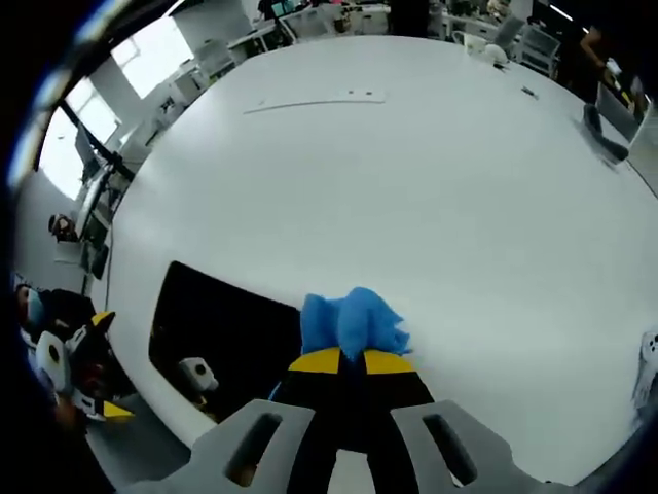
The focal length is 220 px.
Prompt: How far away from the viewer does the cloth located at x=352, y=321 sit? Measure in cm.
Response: approx. 11.0 centimeters

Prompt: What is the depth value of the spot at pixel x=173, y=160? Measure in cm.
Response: approx. 37.2 centimeters

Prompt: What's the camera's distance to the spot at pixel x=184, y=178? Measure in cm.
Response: approx. 31.9 centimeters

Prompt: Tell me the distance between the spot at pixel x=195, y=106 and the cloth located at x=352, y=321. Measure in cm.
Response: approx. 87.2 centimeters

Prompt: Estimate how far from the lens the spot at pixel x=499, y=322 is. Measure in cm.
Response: approx. 15.4 centimeters

